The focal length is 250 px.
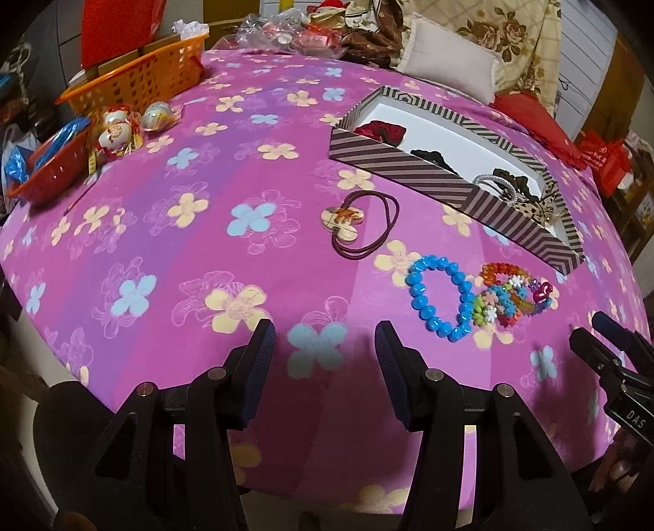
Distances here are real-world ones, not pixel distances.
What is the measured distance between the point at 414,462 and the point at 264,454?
8.8 cm

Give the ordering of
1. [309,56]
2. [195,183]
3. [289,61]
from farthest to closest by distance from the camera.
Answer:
[309,56] > [289,61] > [195,183]

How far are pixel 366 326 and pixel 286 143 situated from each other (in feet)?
0.707

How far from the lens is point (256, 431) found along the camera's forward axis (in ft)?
0.377

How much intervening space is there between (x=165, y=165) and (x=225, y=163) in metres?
0.077

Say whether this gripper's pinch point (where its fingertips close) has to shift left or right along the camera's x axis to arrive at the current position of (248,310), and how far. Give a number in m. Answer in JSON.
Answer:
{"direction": "left", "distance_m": 0.047}

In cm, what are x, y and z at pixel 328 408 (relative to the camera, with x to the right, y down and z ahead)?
(0.3, 8.0, 12.7)

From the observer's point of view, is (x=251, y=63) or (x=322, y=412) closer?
(x=322, y=412)

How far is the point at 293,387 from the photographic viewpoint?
0.430ft

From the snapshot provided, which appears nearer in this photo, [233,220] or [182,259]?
[182,259]

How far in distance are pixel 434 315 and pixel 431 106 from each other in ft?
1.177

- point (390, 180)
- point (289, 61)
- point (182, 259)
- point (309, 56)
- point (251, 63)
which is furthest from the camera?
point (309, 56)

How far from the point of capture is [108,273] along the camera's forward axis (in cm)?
15.2

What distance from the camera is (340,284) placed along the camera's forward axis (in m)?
0.170

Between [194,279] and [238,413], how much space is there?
0.121 meters

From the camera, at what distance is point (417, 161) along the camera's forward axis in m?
0.207

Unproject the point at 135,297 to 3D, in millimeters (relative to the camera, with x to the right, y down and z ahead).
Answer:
(-137, 22, 146)

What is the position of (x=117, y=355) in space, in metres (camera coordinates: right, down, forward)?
(-0.141, 0.060, 0.121)

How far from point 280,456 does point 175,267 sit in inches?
5.69

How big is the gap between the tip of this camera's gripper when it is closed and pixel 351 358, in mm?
29

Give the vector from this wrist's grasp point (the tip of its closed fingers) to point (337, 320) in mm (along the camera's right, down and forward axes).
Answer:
(9, -1, 26)

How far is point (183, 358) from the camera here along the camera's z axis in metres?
0.130

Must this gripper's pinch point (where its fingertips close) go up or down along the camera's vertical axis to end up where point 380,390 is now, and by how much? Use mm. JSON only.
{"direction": "down", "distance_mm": 38}

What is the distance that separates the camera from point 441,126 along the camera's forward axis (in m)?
0.344

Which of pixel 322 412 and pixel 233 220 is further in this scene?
pixel 233 220

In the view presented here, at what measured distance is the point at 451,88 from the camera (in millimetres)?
669

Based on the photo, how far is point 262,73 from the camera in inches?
16.60
